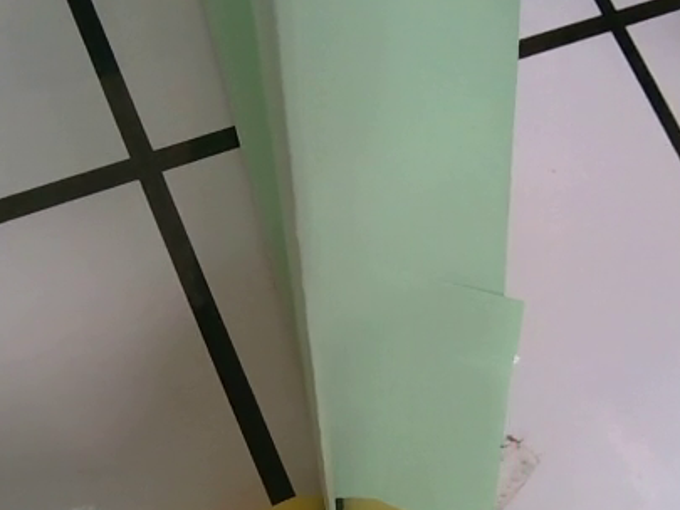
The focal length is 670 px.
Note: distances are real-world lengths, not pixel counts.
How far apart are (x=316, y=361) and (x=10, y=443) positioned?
4.7cm

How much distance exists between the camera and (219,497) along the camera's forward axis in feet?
0.32

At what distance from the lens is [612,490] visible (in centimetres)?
11.1

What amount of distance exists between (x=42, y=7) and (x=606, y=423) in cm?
12.1

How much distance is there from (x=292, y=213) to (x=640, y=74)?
80 millimetres

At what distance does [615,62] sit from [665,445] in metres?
0.08

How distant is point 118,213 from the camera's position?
0.11 meters

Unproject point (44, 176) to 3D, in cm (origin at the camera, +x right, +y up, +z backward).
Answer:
(-4.7, 1.2, -10.6)

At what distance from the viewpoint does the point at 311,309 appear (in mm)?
107

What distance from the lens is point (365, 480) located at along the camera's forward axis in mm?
101

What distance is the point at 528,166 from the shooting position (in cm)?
12.6

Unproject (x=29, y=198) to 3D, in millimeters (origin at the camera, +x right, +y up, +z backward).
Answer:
(-49, 9, -104)

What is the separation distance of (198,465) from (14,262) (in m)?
0.04

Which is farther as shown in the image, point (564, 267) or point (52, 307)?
point (564, 267)

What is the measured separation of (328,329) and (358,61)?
50mm

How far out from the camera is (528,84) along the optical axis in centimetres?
13.1

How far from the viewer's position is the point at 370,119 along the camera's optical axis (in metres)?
0.12

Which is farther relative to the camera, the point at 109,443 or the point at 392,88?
the point at 392,88

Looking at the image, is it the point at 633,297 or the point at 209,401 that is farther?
the point at 633,297

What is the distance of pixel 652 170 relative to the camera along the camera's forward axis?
132mm

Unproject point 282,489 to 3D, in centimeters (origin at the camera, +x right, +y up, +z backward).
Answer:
(-0.9, -3.6, -10.0)
